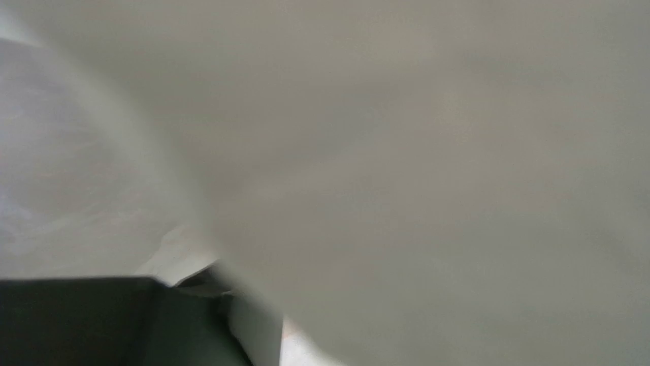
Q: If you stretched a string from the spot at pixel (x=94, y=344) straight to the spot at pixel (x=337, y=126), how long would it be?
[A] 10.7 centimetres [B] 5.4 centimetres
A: [A] 10.7 centimetres
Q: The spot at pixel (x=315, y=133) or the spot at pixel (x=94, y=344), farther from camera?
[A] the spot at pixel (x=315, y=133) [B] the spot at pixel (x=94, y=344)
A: [A] the spot at pixel (x=315, y=133)
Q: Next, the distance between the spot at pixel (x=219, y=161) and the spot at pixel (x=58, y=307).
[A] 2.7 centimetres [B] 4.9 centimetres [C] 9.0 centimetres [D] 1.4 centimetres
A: [C] 9.0 centimetres
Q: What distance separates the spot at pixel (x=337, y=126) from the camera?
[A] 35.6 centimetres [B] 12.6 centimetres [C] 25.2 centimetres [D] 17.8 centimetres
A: [B] 12.6 centimetres
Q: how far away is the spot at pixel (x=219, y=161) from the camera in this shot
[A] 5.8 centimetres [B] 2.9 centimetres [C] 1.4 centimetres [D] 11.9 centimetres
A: [D] 11.9 centimetres
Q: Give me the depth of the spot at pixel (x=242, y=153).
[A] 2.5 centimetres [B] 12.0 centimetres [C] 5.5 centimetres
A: [B] 12.0 centimetres
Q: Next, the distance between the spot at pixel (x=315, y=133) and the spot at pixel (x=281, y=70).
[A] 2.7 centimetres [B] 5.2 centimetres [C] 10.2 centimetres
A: [A] 2.7 centimetres
